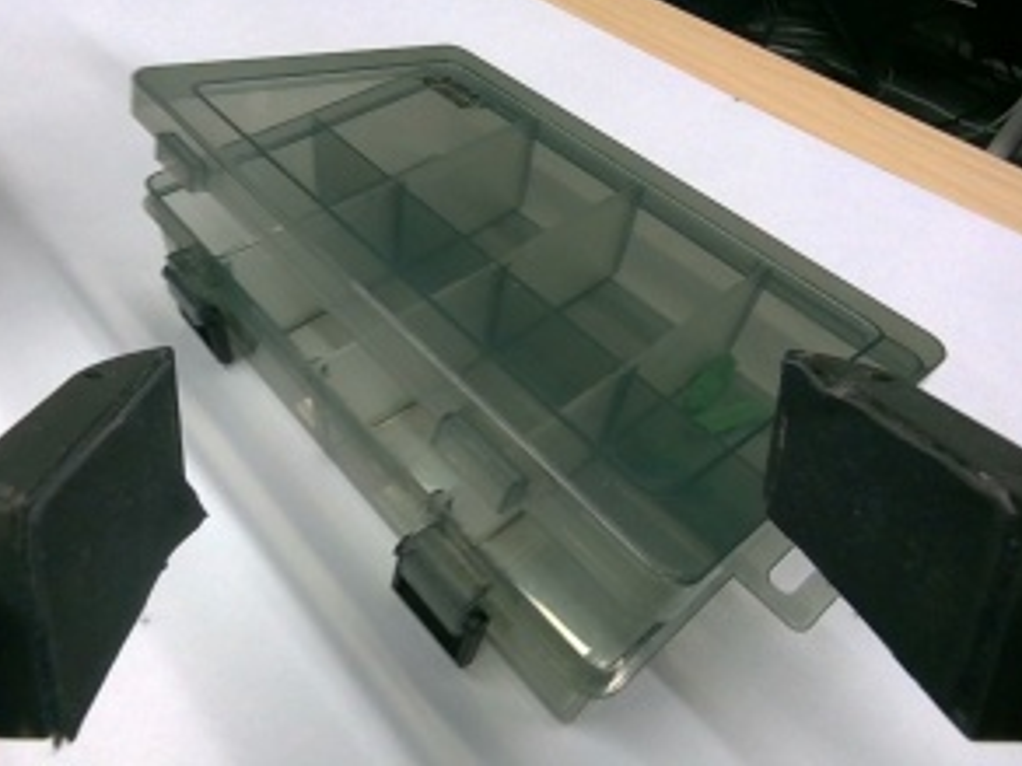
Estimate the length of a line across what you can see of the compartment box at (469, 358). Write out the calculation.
True span ≈ 19.6 cm
Edge pixels: (165, 171), (785, 552)
Span in pixels = √((785 - 165)² + (552 - 171)²) = 728 px
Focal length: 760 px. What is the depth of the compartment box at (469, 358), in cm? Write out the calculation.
Distance from the camera = focal length × true span / span in pixels = 760 × 19.6 / 728 = 20.5 cm
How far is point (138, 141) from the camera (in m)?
0.326
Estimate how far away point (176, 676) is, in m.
0.181
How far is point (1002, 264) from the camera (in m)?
0.289
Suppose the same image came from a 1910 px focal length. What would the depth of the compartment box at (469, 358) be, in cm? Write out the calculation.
Distance from the camera = focal length × true span / span in pixels = 1910 × 19.6 / 728 = 51.4 cm
